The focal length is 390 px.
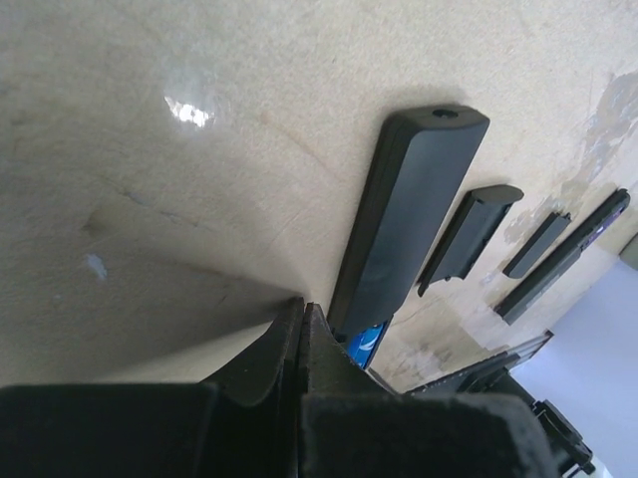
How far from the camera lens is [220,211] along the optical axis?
0.10m

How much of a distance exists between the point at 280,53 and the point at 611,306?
834mm

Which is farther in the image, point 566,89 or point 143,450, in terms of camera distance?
point 566,89

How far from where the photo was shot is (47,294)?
0.281 feet

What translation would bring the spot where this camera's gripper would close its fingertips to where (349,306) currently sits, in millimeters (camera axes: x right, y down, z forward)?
(18, 1, 5)

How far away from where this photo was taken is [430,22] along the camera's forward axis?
9.9 centimetres

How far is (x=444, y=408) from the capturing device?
32 millimetres

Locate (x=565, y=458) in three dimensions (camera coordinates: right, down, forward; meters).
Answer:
(0.289, 0.260, 0.462)

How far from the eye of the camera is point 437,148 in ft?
0.37

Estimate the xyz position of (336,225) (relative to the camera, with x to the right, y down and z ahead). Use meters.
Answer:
(0.004, -0.006, 0.132)

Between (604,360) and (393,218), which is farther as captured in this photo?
(604,360)

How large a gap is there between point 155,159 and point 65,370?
0.07 m

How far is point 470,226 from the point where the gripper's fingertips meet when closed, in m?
0.09

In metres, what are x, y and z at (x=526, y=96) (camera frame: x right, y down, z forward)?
(0.078, -0.057, 0.150)

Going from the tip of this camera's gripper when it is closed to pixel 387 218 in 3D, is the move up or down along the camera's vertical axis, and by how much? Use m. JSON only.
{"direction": "up", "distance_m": 0.032}

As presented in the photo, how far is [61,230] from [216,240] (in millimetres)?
36

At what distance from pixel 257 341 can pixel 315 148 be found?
0.172ft

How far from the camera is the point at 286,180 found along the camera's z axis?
0.11 metres

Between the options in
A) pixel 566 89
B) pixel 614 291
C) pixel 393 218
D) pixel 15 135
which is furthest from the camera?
pixel 614 291

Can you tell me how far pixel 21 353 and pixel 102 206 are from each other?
4.4 centimetres

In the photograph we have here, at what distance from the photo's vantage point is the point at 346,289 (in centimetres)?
15.0

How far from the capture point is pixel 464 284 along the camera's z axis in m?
0.25

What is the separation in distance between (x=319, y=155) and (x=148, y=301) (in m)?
0.06

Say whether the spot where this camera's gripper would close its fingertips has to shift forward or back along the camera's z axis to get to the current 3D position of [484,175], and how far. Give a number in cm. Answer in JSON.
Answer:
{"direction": "forward", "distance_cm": 2.4}

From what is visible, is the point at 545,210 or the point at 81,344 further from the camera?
the point at 545,210

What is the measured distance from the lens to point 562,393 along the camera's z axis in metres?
0.76

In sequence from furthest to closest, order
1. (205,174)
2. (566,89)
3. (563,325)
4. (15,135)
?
(563,325)
(566,89)
(205,174)
(15,135)
